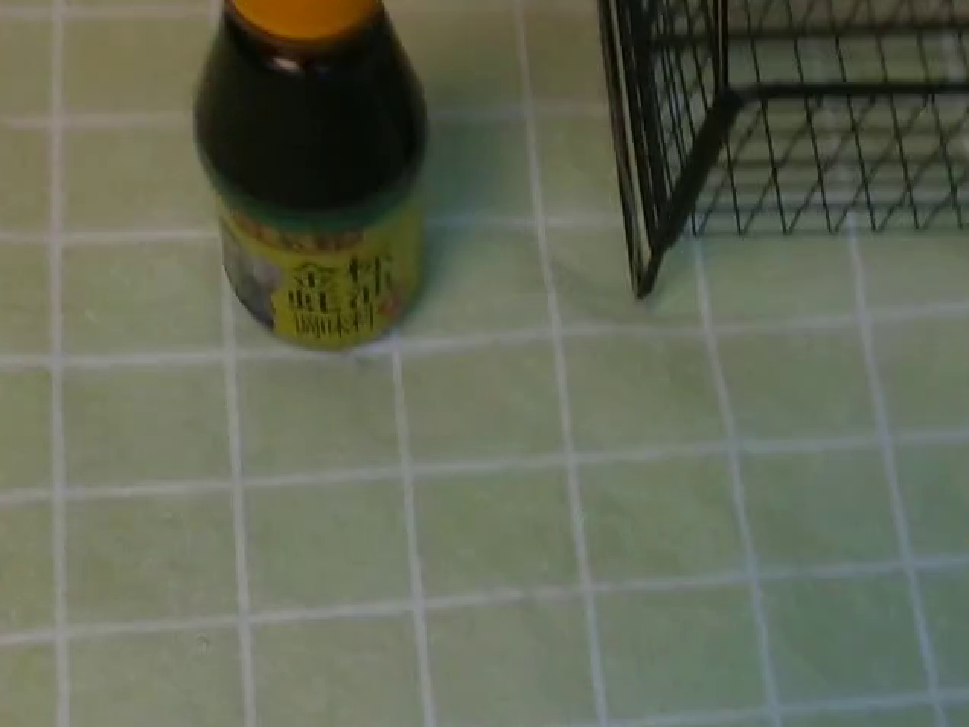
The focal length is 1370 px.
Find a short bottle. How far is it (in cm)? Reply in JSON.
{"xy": [311, 121], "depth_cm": 29.8}
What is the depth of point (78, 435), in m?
0.386
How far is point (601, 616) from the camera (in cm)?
38.5
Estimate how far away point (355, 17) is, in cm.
27.5
